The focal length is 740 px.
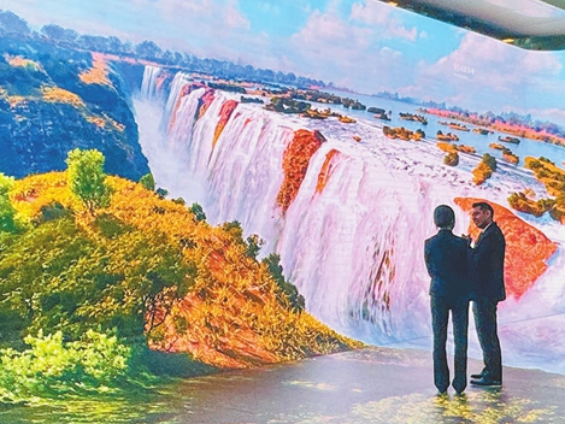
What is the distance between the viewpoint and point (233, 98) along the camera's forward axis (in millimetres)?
6945

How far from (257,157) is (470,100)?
3.23 metres

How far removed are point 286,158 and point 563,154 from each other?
4.28 m

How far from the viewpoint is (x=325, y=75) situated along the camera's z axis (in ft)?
24.7

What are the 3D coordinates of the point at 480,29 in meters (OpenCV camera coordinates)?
(2.31, -2.11, 8.51)

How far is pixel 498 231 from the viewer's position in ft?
17.7

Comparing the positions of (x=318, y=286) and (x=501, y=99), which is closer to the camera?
(x=318, y=286)

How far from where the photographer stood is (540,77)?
9199 mm

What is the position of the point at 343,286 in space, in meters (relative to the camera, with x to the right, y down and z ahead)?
(0.68, 0.82, 8.00)

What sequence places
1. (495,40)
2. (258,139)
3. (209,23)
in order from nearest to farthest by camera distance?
1. (209,23)
2. (258,139)
3. (495,40)

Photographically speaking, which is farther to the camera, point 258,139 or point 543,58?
point 543,58

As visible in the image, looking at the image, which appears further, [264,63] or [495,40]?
[495,40]

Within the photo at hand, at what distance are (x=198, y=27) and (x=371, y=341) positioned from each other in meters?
3.76

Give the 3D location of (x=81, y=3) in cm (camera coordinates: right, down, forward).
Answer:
(-143, -149, 549)

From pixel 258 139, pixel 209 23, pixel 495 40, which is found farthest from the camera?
pixel 495 40

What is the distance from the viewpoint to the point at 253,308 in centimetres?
708

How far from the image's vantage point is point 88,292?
581 cm

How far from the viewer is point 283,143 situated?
7682 mm

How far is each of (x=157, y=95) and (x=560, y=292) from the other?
20.2ft

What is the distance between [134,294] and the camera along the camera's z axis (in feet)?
20.1

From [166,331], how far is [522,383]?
117 inches

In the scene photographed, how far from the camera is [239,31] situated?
259 inches

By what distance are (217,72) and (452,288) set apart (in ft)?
9.43
